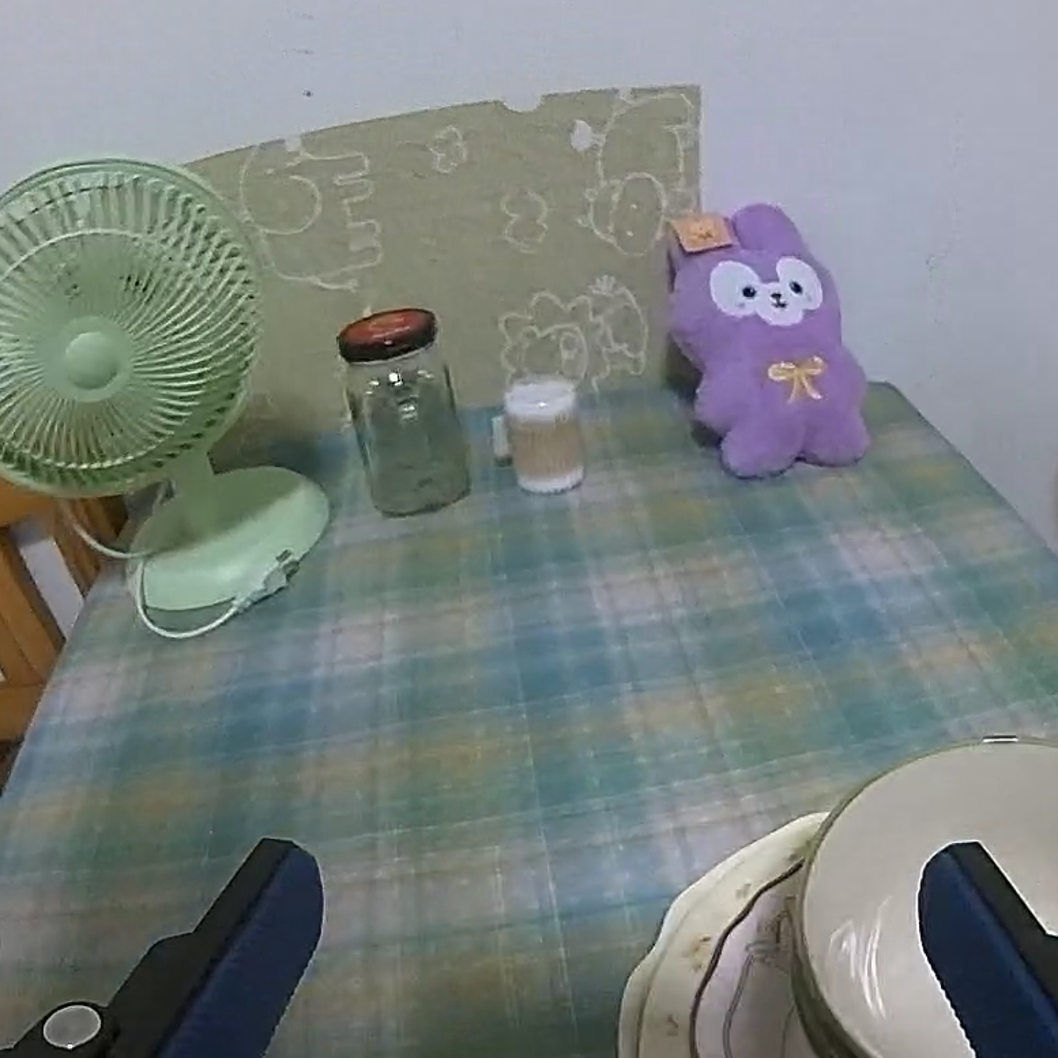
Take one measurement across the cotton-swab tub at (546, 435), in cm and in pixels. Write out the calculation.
Actual span ≈ 8.5 cm
Edge pixels: (539, 377), (547, 492)
Apparent span = √((547 − 539)² + (492 − 377)²) = 115 px
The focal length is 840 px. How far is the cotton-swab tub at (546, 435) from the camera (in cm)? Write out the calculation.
Distance from the camera = focal length × actual span / apparent span = 840 × 8.5 / 115 = 62.1 cm
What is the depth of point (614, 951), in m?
0.33
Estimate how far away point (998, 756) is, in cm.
24.0
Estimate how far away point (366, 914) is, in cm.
35.3
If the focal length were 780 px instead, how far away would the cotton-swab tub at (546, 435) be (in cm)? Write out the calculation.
Distance from the camera = focal length × actual span / apparent span = 780 × 8.5 / 115 = 57.7 cm
